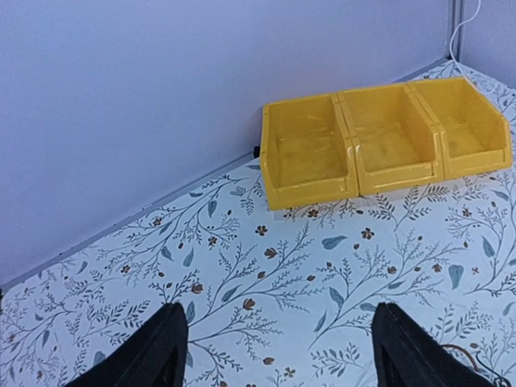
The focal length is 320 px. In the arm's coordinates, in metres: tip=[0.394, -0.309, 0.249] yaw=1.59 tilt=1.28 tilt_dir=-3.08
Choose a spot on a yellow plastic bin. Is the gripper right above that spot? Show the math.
Yellow plastic bin: pixel (307, 155)
Going straight down, the gripper lands: below the image
Error right in the image: about 0.006 m
Error up in the image: about 0.350 m
Image right, in the arm's axes = (cos(yaw), sin(yaw)) = (cos(1.59), sin(1.59)) = (-0.019, 1.000)
Image up, in the arm's axes = (-sin(yaw), cos(yaw)) = (-1.000, -0.019)
Move = error right * image right + error up * image up = 0.006 * (-0.019, 1.000) + 0.350 * (-1.000, -0.019) = (-0.350, -0.001) m
Target = tip + move = (0.394, -0.309) + (-0.350, -0.001) = (0.044, -0.310) m
Distance to move = sqrt((-0.350)^2 + (-0.001)^2) = 0.350 m
Lined up (within 0.02 m)? 0.350 >= 0.02, so no
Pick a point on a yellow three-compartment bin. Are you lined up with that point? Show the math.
Yellow three-compartment bin: pixel (369, 141)
Going straight down, the gripper lands: below the image
Error right in the image: about 0.111 m
Error up in the image: about 0.362 m
Image right, in the arm's axes = (cos(yaw), sin(yaw)) = (cos(1.59), sin(1.59)) = (-0.019, 1.000)
Image up, in the arm's axes = (-sin(yaw), cos(yaw)) = (-1.000, -0.019)
Move = error right * image right + error up * image up = 0.111 * (-0.019, 1.000) + 0.362 * (-1.000, -0.019) = (-0.364, 0.104) m
Target = tip + move = (0.394, -0.309) + (-0.364, 0.104) = (0.030, -0.205) m
Distance to move = sqrt((-0.364)^2 + 0.104^2) = 0.379 m
Lined up (within 0.02 m)? 0.379 >= 0.02, so no
